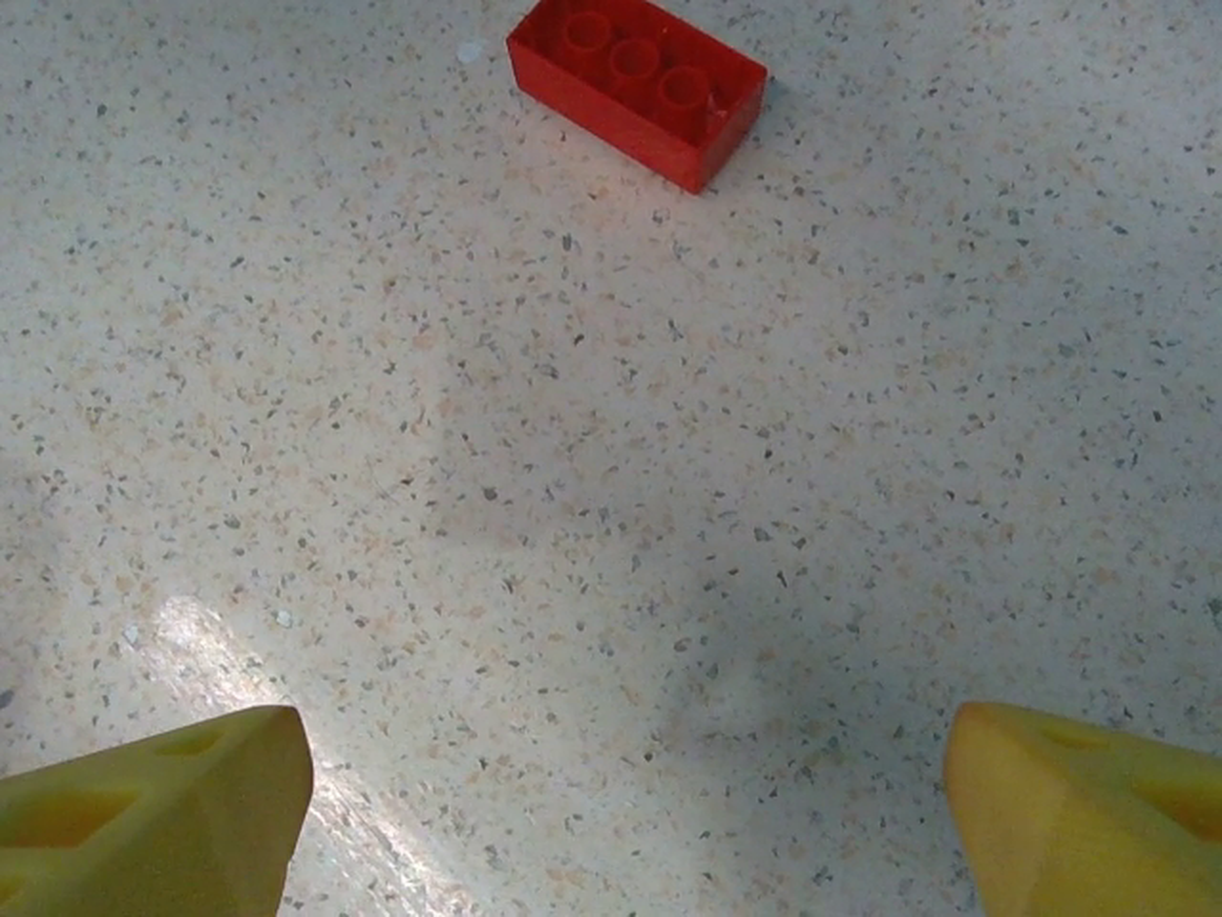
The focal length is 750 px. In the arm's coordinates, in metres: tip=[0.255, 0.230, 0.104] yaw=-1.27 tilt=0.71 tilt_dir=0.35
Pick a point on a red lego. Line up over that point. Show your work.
Red lego: pixel (634, 75)
Where the gripper would land: (640, 701)
Offset right in the picture ≈ 0.002 m
Offset up in the picture ≈ 0.166 m
Picture right, in the arm's axes = (cos(yaw), sin(yaw)) = (cos(-1.27), sin(-1.27)) = (0.296, -0.955)
Picture up, in the arm's axes = (-sin(yaw), cos(yaw)) = (0.955, 0.296)
Move = offset right × picture right + offset up × picture up = 0.002 × (0.296, -0.955) + 0.166 × (0.955, 0.296) = (0.159, 0.047) m
New position = tip + move = (0.255, 0.230) + (0.159, 0.047) = (0.414, 0.277) m
Distance to move = √(0.159² + 0.047²) = 0.166 m
Lined up before moving (within 0.02 m)? 0.166 ≥ 0.02, so no
